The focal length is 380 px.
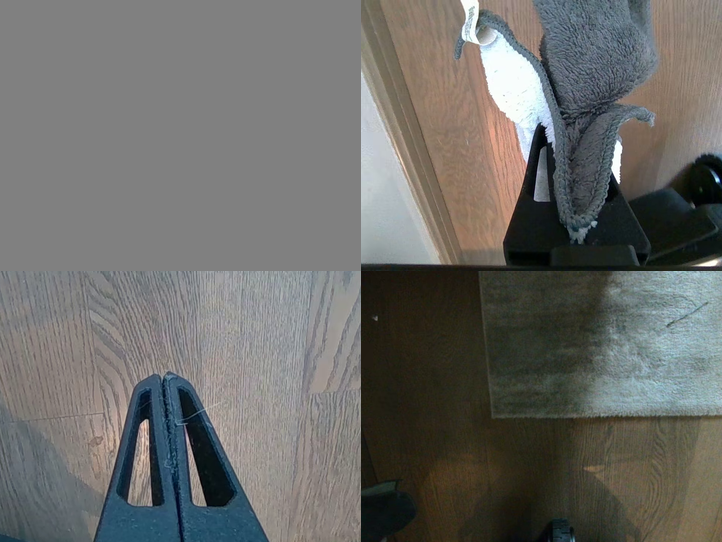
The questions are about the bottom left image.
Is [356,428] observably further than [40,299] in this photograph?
Yes

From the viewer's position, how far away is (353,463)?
1.781 ft

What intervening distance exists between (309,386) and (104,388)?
0.254m

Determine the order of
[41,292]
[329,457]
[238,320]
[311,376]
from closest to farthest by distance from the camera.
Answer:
[41,292] < [238,320] < [311,376] < [329,457]

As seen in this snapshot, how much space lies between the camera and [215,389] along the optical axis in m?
0.475

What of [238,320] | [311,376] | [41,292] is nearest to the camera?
[41,292]

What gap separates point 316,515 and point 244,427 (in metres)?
0.187

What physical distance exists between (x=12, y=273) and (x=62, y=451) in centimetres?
23.0

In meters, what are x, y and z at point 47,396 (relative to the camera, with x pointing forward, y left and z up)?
(0.455, 0.168, 0.012)

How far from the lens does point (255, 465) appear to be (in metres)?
0.527

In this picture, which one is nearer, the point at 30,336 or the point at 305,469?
the point at 30,336

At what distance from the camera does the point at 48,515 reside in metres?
0.529

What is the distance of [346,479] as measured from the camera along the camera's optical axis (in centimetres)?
55.3

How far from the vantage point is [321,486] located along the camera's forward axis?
1.811ft

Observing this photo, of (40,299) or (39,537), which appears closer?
(40,299)

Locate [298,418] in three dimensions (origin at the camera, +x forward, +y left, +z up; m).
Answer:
(0.504, -0.148, -0.015)

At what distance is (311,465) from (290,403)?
10.2 cm

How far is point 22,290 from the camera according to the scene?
40.1 cm

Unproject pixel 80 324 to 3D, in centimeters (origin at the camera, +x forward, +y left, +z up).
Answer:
(42.4, 11.6, 9.5)

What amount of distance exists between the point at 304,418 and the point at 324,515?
0.165 metres

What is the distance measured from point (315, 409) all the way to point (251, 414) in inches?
3.18

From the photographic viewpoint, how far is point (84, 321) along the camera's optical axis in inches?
16.68

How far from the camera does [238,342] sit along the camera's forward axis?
0.454 meters
